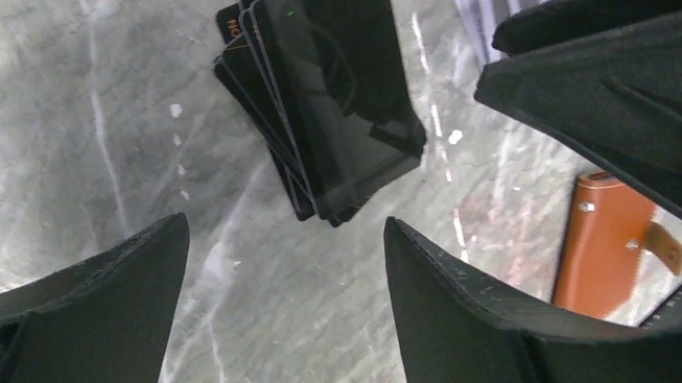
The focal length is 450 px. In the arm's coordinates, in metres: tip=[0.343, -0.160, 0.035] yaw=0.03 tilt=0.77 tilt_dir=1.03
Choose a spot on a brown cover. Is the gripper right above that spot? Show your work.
Brown cover: at (610, 217)
Spot straight below the gripper: (257, 205)
Gap right in the image ≈ 0.223 m
Gap up in the image ≈ -0.038 m
Image right, in the arm's axes = (cos(yaw), sin(yaw)) = (cos(0.03), sin(0.03)) = (1.000, 0.030)
Image up, in the arm's axes = (-sin(yaw), cos(yaw)) = (-0.030, 1.000)
Move = gap right · image right + gap up · image up = 0.223 · (1.000, 0.030) + (-0.038) · (-0.030, 1.000) = (0.224, -0.031) m
Target = tip + move = (0.343, -0.160) + (0.224, -0.031) = (0.567, -0.191) m
Distance to move = √(0.224² + (-0.031)²) = 0.226 m
Lined up (within 0.02 m)? 0.226 ≥ 0.02, so no
